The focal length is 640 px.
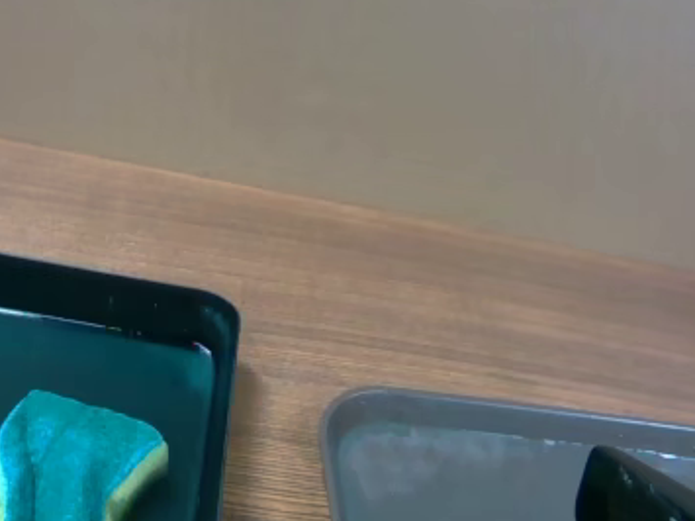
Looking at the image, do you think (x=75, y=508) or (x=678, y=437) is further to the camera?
(x=678, y=437)

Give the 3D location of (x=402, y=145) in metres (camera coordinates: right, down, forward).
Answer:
(0.049, -0.108, 0.610)

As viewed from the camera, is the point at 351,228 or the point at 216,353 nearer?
the point at 216,353

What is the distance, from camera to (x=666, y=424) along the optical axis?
0.425 meters

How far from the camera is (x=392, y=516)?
31.3 centimetres

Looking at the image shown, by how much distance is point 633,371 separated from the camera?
0.498 m

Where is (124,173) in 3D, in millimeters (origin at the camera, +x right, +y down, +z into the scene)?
(-207, -81, 566)

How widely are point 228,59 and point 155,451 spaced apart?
385 millimetres

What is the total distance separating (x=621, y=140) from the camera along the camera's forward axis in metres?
0.629

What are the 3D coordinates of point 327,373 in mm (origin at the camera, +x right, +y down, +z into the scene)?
(-13, 70, 398)

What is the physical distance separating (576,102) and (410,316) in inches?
10.79

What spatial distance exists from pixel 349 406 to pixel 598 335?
0.860 feet

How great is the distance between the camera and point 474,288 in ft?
1.792

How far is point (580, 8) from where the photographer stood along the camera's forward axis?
56.4 cm

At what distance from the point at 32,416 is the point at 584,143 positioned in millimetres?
541

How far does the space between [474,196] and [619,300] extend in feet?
0.522

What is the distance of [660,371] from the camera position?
1.668ft

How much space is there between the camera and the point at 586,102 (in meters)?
0.606

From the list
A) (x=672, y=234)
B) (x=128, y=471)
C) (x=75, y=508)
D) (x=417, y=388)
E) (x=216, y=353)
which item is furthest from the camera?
(x=672, y=234)

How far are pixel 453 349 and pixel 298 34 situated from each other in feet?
0.974

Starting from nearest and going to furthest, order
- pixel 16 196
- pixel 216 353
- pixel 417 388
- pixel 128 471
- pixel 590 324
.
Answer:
pixel 128 471 < pixel 216 353 < pixel 417 388 < pixel 16 196 < pixel 590 324

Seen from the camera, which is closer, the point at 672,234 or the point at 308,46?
the point at 308,46

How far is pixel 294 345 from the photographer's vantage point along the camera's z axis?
41.2cm
